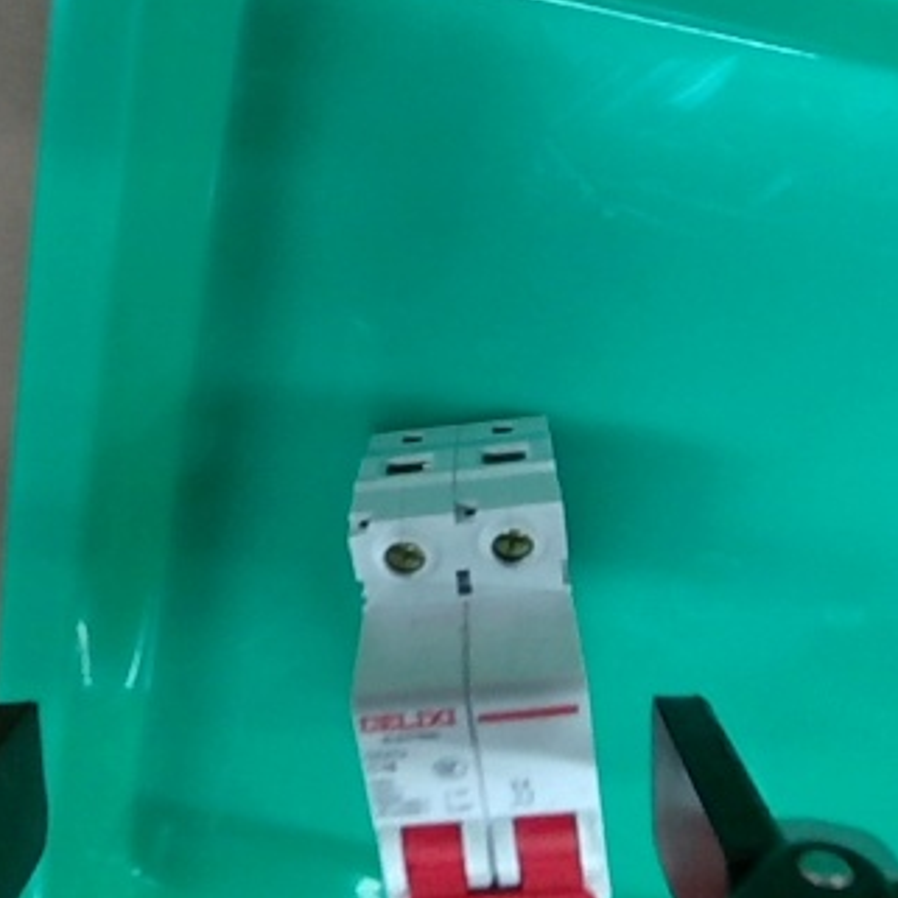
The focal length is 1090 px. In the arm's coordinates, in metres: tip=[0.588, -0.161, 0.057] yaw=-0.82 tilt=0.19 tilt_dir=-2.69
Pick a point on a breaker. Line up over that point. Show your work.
Breaker: pixel (471, 661)
Where the gripper would land: (346, 722)
Offset right in the image: about 0.019 m
Offset up in the image: about 0.007 m
Image right, in the arm's axes = (cos(yaw), sin(yaw)) = (cos(-0.82), sin(-0.82)) = (0.682, -0.731)
Image up, in the arm's axes = (-sin(yaw), cos(yaw)) = (0.731, 0.682)
Move = offset right * image right + offset up * image up = 0.019 * (0.682, -0.731) + 0.007 * (0.731, 0.682) = (0.018, -0.009) m
Target = tip + move = (0.588, -0.161) + (0.018, -0.009) = (0.606, -0.170) m
Distance to move = sqrt(0.018^2 + (-0.009)^2) = 0.02012 m
Lined up already (within 0.02 m)? 0.02012 >= 0.02, so no
